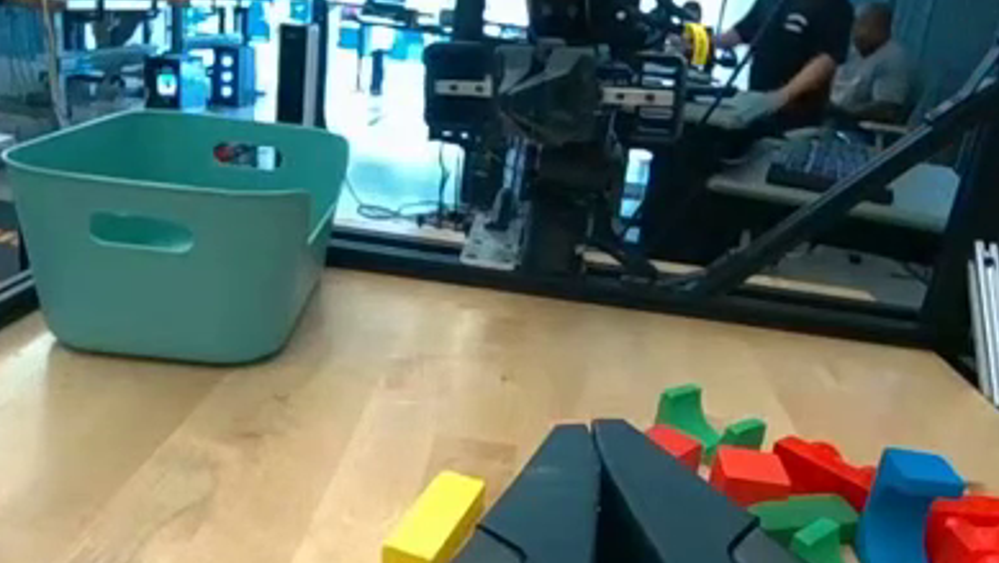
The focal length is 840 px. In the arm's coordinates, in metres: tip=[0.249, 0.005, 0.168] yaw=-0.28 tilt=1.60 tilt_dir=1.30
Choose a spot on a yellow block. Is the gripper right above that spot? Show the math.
Yellow block: at (430, 536)
Going straight down, the gripper lands: below the image
Gap right in the image ~ -0.027 m
Gap up in the image ~ 0.228 m
Image right, in the arm's axes = (cos(yaw), sin(yaw)) = (cos(-0.28), sin(-0.28)) = (0.961, -0.276)
Image up, in the arm's axes = (-sin(yaw), cos(yaw)) = (0.276, 0.961)
Move = gap right * image right + gap up * image up = -0.027 * (0.961, -0.276) + 0.228 * (0.276, 0.961) = (0.037, 0.227) m
New position = tip + move = (0.249, 0.005) + (0.037, 0.227) = (0.286, 0.232) m
Length of the move = sqrt(0.037**2 + 0.227**2) = 0.230 m
Lined up (within 0.02 m)? 0.230 >= 0.02, so no
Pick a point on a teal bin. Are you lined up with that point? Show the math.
Teal bin: at (178, 240)
Going straight down, the gripper lands: below the image
Gap right in the image ~ -0.203 m
Gap up in the image ~ 0.393 m
Image right, in the arm's axes = (cos(yaw), sin(yaw)) = (cos(-0.28), sin(-0.28)) = (0.961, -0.276)
Image up, in the arm's axes = (-sin(yaw), cos(yaw)) = (0.276, 0.961)
Move = gap right * image right + gap up * image up = -0.203 * (0.961, -0.276) + 0.393 * (0.276, 0.961) = (-0.087, 0.434) m
New position = tip + move = (0.249, 0.005) + (-0.087, 0.434) = (0.162, 0.439) m
Length of the move = sqrt((-0.087)**2 + 0.434**2) = 0.443 m
Lined up (within 0.02 m)? 0.443 >= 0.02, so no
